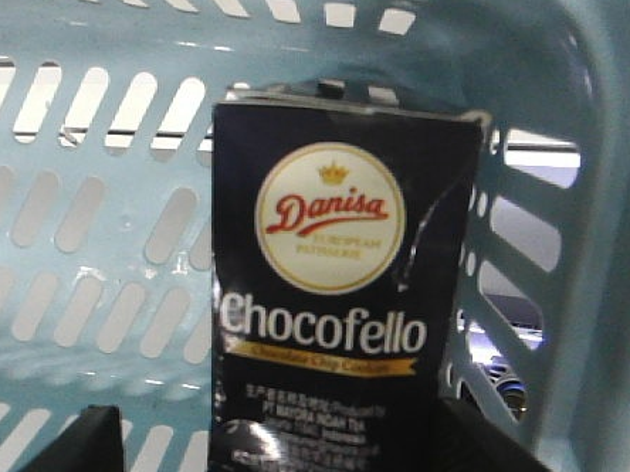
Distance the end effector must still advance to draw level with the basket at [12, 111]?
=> 0.167m.
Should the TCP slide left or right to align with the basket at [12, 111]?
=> Left.
